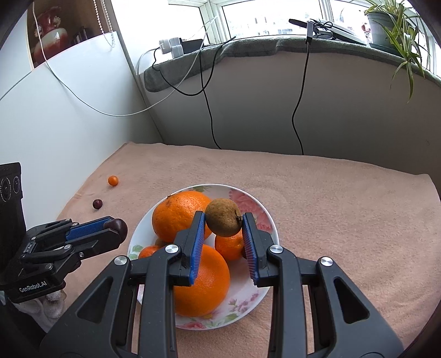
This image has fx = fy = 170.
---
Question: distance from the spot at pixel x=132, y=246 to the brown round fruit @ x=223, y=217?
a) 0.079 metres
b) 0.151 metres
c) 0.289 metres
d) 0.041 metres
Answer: b) 0.151 metres

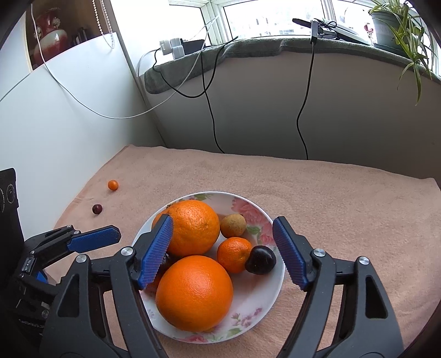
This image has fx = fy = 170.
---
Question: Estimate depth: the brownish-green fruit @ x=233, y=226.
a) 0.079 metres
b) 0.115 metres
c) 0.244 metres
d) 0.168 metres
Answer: d) 0.168 metres

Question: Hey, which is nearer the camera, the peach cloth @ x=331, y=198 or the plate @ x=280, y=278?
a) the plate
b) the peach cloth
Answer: a) the plate

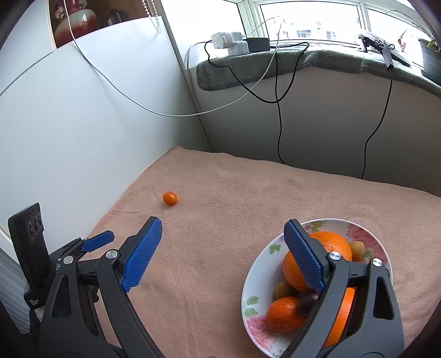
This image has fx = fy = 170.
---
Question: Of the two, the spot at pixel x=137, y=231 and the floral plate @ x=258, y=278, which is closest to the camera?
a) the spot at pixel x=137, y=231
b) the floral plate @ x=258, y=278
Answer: b) the floral plate @ x=258, y=278

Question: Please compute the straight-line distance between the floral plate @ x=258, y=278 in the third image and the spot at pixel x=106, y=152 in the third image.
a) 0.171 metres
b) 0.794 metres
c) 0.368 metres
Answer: c) 0.368 metres

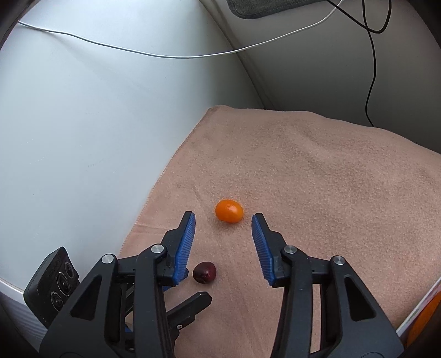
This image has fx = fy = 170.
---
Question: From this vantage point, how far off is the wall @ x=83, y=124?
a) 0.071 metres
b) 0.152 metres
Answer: b) 0.152 metres

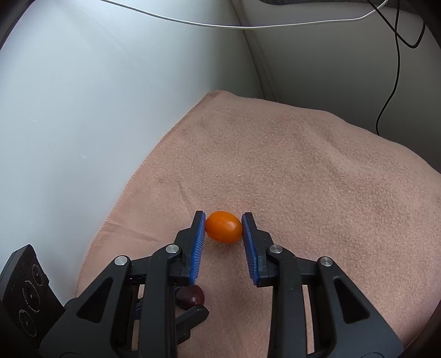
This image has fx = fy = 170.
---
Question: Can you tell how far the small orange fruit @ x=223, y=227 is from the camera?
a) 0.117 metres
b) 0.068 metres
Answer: a) 0.117 metres

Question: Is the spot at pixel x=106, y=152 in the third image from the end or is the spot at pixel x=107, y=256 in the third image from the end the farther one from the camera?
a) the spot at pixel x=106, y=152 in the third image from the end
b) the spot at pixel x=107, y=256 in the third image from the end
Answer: a) the spot at pixel x=106, y=152 in the third image from the end

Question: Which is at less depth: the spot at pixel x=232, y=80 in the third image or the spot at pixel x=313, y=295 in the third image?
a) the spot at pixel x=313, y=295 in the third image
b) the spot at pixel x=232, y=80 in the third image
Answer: a) the spot at pixel x=313, y=295 in the third image

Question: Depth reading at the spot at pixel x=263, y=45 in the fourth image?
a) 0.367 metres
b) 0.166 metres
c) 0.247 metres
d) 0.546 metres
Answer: c) 0.247 metres

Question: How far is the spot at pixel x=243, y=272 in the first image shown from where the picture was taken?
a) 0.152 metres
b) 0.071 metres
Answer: a) 0.152 metres

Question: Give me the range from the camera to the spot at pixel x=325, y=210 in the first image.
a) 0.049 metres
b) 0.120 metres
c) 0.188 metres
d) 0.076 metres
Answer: c) 0.188 metres

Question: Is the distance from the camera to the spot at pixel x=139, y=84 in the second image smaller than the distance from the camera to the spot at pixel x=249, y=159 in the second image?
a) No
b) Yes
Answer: a) No

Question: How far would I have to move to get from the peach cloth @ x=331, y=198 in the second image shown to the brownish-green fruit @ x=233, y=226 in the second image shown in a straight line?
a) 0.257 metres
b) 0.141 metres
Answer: b) 0.141 metres

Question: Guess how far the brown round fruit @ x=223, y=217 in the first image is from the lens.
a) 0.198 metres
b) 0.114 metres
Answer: b) 0.114 metres

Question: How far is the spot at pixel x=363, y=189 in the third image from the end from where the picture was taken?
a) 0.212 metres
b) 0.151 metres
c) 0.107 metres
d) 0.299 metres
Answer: a) 0.212 metres

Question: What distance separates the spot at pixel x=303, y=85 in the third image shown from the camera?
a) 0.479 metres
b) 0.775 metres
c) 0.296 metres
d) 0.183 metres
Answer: c) 0.296 metres

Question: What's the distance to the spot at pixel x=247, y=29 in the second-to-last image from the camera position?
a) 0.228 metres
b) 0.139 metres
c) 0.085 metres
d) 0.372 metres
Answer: a) 0.228 metres

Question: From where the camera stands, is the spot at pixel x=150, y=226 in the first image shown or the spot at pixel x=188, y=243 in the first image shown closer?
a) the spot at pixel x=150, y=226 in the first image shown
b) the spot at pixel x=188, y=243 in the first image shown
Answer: b) the spot at pixel x=188, y=243 in the first image shown

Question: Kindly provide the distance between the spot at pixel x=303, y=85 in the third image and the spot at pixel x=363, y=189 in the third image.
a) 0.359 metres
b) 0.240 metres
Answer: b) 0.240 metres

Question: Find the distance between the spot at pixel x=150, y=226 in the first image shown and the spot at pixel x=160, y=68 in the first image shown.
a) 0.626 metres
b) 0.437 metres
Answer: b) 0.437 metres

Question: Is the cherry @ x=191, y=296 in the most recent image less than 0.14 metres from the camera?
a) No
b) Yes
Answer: b) Yes

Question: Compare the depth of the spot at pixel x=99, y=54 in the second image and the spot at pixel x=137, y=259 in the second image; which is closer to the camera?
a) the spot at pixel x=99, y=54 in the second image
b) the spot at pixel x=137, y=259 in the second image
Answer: b) the spot at pixel x=137, y=259 in the second image

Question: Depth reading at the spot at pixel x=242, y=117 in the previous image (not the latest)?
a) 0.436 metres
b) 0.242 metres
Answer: b) 0.242 metres

